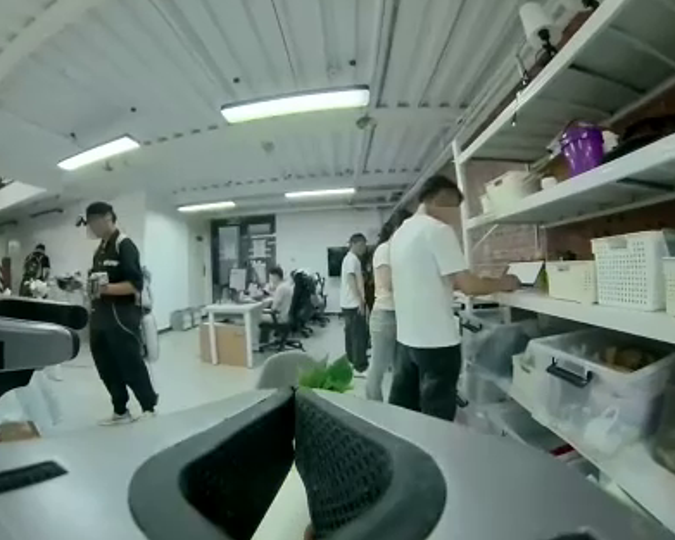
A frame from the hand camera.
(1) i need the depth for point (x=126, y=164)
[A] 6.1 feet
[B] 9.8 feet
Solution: [B] 9.8 feet
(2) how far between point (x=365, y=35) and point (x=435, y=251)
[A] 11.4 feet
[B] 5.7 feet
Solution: [B] 5.7 feet
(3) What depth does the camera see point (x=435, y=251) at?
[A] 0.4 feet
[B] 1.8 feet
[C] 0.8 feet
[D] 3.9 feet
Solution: [D] 3.9 feet
